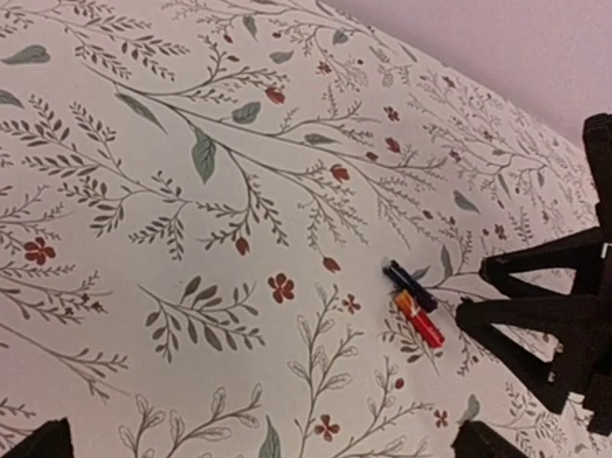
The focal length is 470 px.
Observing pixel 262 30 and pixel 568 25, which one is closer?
pixel 262 30

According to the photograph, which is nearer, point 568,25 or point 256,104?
point 256,104

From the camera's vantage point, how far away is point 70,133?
0.757ft

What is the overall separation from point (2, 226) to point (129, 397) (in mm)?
101

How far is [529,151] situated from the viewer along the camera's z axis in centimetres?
52.0

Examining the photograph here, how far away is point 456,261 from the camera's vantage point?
0.341m

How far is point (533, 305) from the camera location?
20.7cm

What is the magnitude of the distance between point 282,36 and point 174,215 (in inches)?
8.35

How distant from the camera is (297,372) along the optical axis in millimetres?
233

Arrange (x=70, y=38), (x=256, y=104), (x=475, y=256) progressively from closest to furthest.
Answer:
(x=70, y=38) < (x=256, y=104) < (x=475, y=256)

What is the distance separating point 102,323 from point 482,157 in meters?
0.382

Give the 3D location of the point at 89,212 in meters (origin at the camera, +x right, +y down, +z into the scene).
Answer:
(-0.108, -0.008, 0.216)

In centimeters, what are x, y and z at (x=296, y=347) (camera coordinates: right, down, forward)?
(-0.5, 6.2, 24.0)

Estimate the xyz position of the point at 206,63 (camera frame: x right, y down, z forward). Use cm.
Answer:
(-7.0, -11.7, 31.1)

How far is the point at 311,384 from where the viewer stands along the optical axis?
0.233 meters

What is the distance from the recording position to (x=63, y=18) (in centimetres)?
26.6

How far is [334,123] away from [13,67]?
229 millimetres

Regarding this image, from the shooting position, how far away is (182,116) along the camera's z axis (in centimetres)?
27.6

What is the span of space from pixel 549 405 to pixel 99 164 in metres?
0.271

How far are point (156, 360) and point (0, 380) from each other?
0.071m

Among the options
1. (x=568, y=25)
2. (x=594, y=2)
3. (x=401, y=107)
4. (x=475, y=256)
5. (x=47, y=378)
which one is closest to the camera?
(x=47, y=378)

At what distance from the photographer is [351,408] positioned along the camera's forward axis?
0.238m

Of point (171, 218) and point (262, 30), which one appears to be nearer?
point (171, 218)
